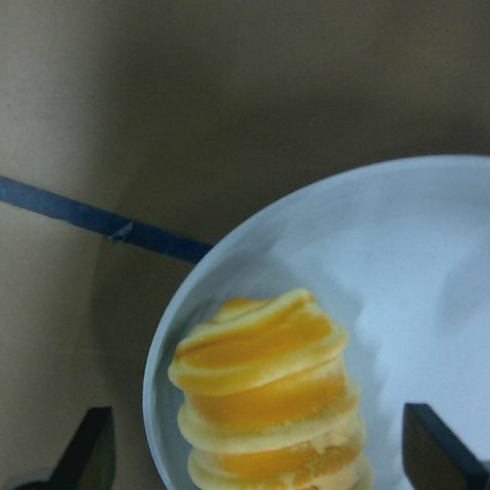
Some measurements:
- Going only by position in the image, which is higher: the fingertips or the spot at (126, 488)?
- the fingertips
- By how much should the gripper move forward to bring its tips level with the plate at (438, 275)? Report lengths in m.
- 0.021m
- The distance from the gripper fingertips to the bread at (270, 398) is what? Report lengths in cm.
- 1.0cm
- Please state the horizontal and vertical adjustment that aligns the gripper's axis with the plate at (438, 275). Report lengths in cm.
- right by 7.1cm and up by 4.5cm
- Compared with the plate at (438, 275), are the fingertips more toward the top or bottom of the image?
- bottom
